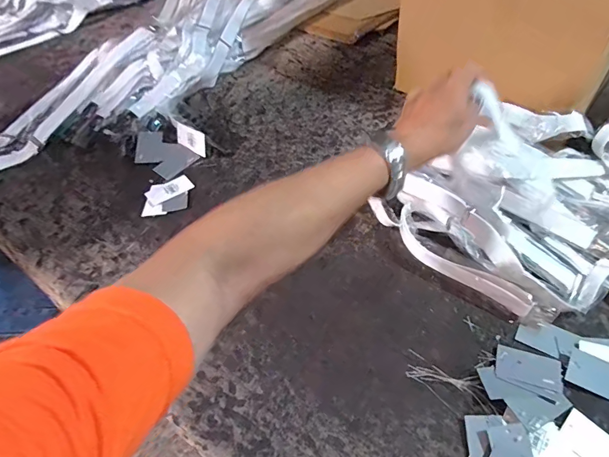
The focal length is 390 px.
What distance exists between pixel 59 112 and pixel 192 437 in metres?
0.657

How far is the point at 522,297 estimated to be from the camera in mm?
453

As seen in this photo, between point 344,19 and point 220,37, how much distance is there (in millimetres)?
311

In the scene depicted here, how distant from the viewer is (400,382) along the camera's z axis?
44.1cm

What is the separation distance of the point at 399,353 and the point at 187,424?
10.15 inches

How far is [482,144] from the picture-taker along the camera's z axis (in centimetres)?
53.2

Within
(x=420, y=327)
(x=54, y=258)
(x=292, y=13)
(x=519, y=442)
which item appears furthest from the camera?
(x=292, y=13)

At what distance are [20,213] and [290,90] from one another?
528 millimetres

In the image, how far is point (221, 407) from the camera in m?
0.458

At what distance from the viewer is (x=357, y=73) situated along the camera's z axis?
2.850 feet

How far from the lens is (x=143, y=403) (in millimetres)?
222

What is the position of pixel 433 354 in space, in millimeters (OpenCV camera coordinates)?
(157, 152, 451)

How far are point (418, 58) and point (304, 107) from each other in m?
0.231

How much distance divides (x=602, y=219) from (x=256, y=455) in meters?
0.536

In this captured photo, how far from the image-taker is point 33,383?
188 millimetres

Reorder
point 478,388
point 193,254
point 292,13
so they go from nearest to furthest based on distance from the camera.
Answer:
point 193,254 → point 478,388 → point 292,13

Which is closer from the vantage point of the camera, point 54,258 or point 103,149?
point 54,258

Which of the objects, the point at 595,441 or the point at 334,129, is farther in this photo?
the point at 334,129

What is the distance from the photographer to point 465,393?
421 millimetres

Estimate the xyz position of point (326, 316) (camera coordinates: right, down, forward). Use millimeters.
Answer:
(31, 117, 511)

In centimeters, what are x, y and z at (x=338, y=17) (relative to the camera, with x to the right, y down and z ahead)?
(9.1, -51.5, 99.7)

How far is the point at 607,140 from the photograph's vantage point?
22.05 inches

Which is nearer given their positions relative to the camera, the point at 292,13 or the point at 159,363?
the point at 159,363
